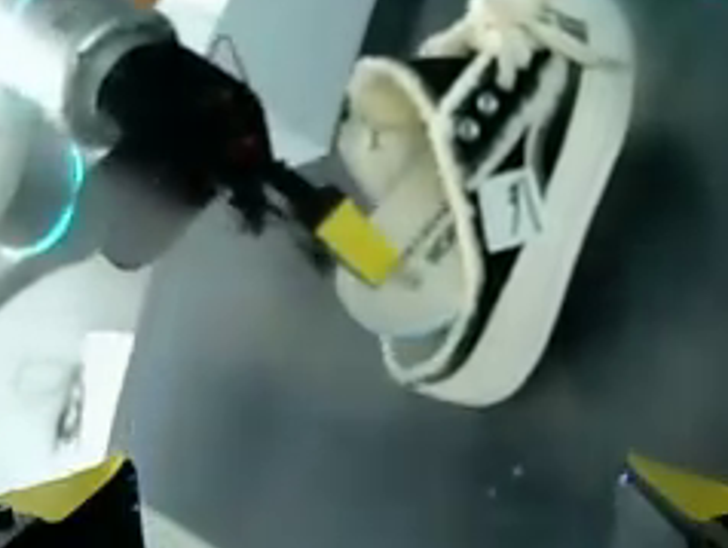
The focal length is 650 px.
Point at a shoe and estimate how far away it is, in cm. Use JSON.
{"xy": [478, 145], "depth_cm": 29.0}
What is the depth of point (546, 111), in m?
0.308
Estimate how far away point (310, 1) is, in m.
0.576
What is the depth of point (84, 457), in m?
1.250
